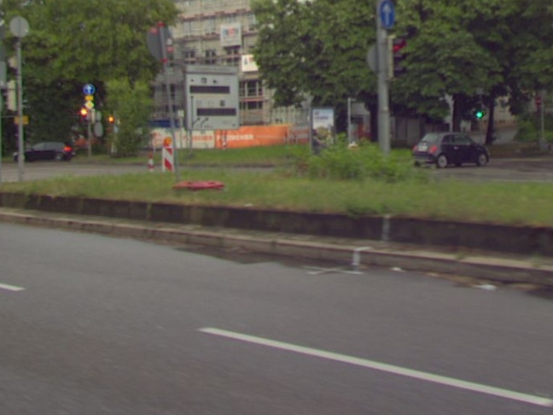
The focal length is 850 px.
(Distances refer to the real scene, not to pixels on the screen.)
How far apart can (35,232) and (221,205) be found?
4.13 m

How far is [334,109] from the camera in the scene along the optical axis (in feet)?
159

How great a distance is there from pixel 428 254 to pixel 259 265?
8.01 feet

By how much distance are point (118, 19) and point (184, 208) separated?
166 feet

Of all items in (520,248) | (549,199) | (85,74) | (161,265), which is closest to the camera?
(520,248)

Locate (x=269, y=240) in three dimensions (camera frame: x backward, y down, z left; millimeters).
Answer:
(-12164, 436, 93)

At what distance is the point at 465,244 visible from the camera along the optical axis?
983 cm

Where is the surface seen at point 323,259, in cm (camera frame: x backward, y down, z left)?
(-1069, 62, -59)

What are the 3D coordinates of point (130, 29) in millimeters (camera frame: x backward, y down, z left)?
(-67325, -13673, 11467)

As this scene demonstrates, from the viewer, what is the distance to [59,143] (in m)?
64.5

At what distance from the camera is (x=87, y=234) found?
1455 centimetres

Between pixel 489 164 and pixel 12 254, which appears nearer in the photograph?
pixel 12 254

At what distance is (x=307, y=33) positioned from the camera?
161ft

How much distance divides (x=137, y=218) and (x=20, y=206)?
3.91 metres

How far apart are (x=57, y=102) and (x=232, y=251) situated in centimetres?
5448

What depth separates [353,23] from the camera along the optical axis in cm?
4902

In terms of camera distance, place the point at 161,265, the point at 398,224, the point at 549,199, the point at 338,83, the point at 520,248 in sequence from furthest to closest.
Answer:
the point at 338,83, the point at 549,199, the point at 161,265, the point at 398,224, the point at 520,248

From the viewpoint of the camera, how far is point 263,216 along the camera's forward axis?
12601 mm

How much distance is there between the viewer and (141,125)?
50.1 m

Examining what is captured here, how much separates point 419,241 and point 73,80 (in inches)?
2169

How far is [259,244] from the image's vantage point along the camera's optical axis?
12056 mm

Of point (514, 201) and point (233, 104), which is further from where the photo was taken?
point (233, 104)

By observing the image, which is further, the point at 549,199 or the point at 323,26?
the point at 323,26
